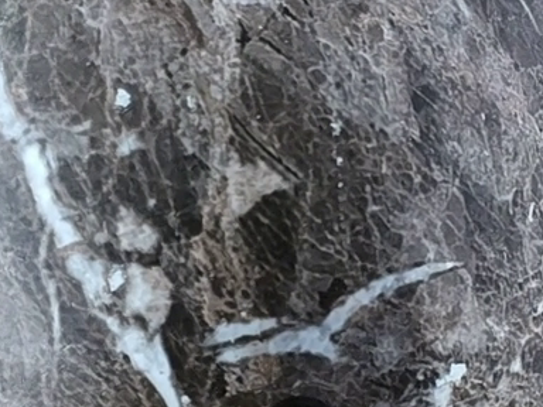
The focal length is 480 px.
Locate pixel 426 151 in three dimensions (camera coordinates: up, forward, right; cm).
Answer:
(1.5, 13.0, 4.3)

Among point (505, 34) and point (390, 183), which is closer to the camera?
point (390, 183)

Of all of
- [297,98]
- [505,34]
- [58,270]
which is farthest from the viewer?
[505,34]

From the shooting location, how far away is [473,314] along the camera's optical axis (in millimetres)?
129

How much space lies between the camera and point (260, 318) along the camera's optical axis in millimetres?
110

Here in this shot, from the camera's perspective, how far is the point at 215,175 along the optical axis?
111mm

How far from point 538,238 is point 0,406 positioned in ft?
0.523

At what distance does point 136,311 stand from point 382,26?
0.329ft

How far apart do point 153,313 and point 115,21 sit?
6.9cm

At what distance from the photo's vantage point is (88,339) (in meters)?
0.098

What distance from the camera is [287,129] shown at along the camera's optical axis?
118 mm

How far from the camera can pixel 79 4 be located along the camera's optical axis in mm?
105

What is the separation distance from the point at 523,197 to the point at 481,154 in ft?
0.071

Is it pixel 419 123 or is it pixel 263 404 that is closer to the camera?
pixel 263 404

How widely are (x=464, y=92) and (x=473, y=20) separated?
28 millimetres

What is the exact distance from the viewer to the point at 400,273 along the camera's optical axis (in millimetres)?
123

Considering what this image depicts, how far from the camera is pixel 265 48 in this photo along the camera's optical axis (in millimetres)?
118

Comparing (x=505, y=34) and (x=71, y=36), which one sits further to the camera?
(x=505, y=34)

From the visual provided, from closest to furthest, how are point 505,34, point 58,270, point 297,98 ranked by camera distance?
point 58,270 → point 297,98 → point 505,34

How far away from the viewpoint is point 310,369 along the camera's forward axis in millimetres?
113

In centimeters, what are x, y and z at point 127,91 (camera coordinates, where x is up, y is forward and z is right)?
(2.6, 10.7, -3.3)

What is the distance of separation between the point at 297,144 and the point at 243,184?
17 millimetres

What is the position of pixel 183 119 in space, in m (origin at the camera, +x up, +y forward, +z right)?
(0.019, 0.110, -0.021)
